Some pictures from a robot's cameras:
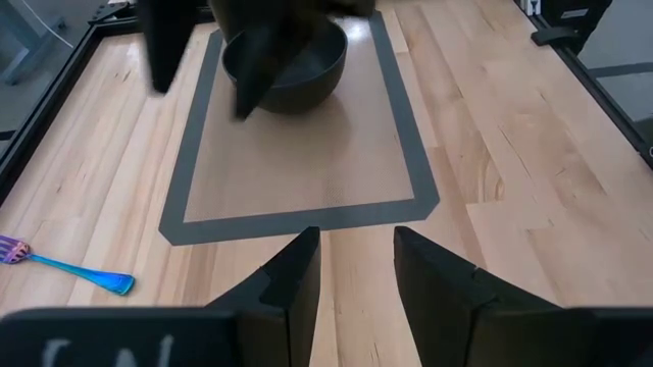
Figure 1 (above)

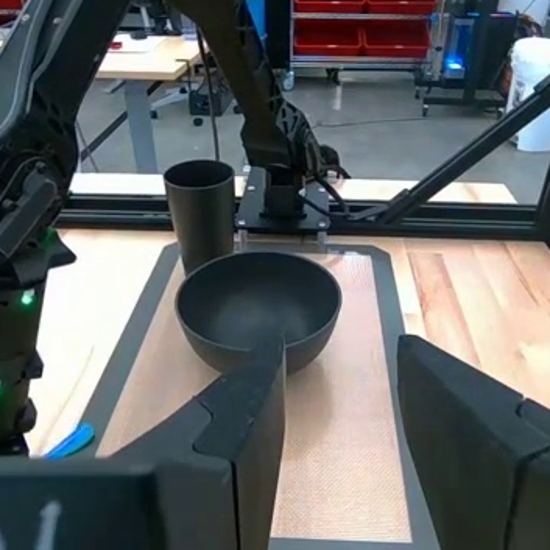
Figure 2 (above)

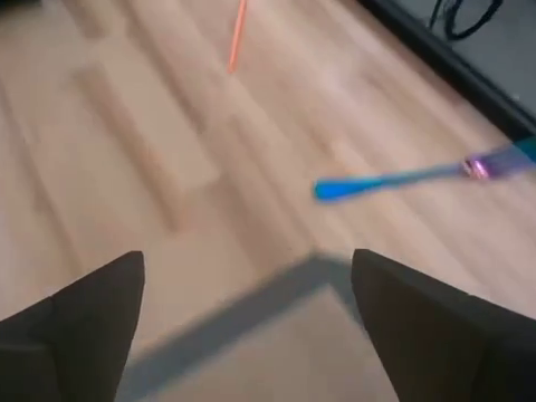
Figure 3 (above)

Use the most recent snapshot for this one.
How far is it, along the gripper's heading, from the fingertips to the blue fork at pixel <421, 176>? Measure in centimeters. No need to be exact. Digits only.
20
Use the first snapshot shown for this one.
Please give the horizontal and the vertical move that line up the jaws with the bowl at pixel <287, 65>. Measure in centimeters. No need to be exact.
4 left, 6 up
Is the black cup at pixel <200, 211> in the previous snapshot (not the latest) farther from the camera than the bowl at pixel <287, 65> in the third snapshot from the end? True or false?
true
